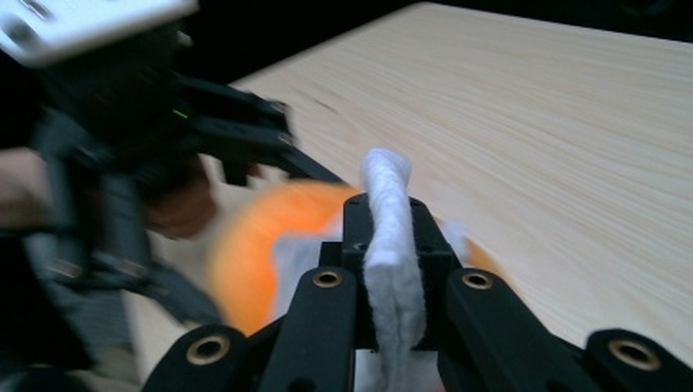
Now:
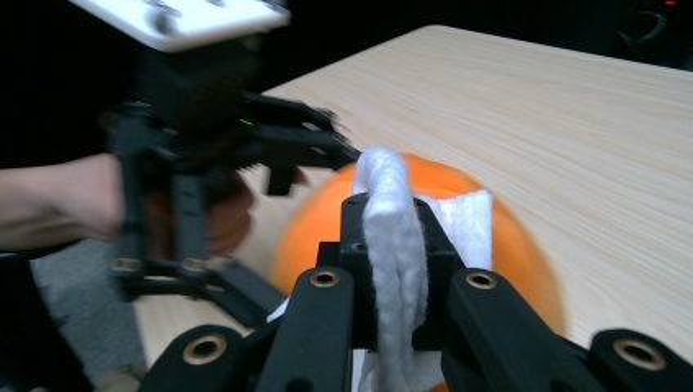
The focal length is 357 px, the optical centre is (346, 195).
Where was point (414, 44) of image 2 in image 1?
[403, 23]
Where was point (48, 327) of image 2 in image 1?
[49, 311]
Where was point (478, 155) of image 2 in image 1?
[461, 133]
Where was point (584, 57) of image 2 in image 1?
[573, 31]
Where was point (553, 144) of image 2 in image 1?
[535, 119]
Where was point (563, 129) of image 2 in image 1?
[546, 104]
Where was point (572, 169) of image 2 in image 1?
[553, 143]
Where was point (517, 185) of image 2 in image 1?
[497, 161]
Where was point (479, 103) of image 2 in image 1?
[465, 81]
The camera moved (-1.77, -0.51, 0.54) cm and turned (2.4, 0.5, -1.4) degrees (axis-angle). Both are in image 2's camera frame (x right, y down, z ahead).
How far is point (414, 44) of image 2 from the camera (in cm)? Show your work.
In image 1: (403, 23)
Lens distortion: small
Corrected for the turn = (403, 23) rotated by (-2.4, -0.5, 1.4) degrees = (403, 43)
Shift in x = 403 - 414 = -11 px
Pixels from centre = 403 - 346 = 57 px
Depth = (focal length * move right - pixels from centre * move ahead) / shift = (357 * (-1.77) - 57 * 0.54) / (-11) = (-631.89 - 30.78) / (-11) = -662.67 / (-11) = 60.2 cm
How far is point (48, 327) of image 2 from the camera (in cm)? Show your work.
In image 1: (49, 311)
Lens distortion: small
Corrected for the turn = (49, 311) rotated by (-2.4, -0.5, 1.4) degrees = (36, 321)
Shift in x = 36 - 48 = -12 px
Pixels from centre = 36 - 346 = -310 px
Depth = (focal length * move right - pixels from centre * move ahead) / shift = (357 * (-1.77) - (-310) * 0.54) / (-12) = (-631.89 - (-167.4)) / (-12) = -464.49 / (-12) = 38.7 cm
